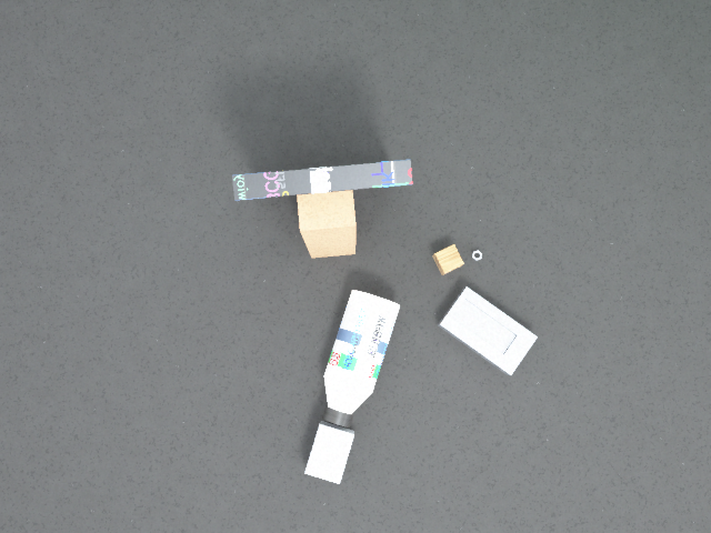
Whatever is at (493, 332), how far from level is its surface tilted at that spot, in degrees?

0

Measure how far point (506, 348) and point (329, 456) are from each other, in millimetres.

212

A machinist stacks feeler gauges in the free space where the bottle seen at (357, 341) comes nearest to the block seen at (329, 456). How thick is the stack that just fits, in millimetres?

4

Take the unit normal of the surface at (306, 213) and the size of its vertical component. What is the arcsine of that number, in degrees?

90

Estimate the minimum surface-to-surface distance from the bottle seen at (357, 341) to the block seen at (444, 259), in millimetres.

58

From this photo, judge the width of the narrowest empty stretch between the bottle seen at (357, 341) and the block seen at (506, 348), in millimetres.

45

